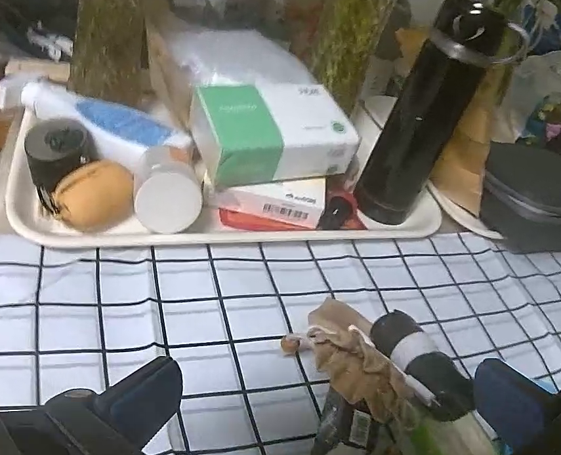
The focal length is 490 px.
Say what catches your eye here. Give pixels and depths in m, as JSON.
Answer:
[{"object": "brown drawstring pouch", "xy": [360, 366], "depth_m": 0.268}, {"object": "black flask", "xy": [426, 110], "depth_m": 0.416}, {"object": "checked cloth", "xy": [71, 313], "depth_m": 0.316}, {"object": "white tray", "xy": [229, 235], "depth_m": 0.400}]

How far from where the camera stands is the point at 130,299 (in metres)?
0.34

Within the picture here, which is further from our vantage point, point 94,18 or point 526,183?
point 526,183

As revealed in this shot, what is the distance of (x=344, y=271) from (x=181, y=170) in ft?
0.54

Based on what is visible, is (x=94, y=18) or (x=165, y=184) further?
(x=94, y=18)

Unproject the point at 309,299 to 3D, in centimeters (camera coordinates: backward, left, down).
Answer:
(-38.8, -2.3, 5.8)

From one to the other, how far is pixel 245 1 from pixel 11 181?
0.57 m

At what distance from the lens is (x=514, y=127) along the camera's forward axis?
680 mm

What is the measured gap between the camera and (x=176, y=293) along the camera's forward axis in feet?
1.17

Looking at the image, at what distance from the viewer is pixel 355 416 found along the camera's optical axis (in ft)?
0.85

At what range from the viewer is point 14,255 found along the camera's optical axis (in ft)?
1.10

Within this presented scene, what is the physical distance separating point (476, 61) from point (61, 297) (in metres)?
0.38

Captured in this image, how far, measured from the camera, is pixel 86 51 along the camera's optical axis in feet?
1.44

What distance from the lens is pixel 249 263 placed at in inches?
15.74

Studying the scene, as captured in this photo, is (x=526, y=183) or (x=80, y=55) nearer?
(x=80, y=55)

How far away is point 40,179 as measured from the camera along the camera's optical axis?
372 millimetres

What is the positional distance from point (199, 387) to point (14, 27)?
0.59m

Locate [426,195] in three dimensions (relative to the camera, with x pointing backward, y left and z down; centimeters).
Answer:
(-52.9, -16.3, -3.7)
